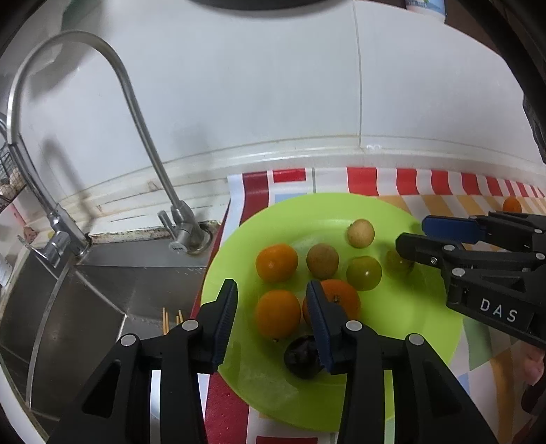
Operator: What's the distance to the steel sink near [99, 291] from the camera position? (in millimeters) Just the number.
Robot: 319
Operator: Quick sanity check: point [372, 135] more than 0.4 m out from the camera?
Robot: no
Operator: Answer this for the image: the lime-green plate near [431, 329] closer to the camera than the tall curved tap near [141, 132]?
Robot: yes
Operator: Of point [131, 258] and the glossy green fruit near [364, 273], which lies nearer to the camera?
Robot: glossy green fruit near [364, 273]
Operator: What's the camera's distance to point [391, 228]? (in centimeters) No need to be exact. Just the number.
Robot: 19
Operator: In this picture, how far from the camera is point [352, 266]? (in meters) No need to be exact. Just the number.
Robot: 0.16
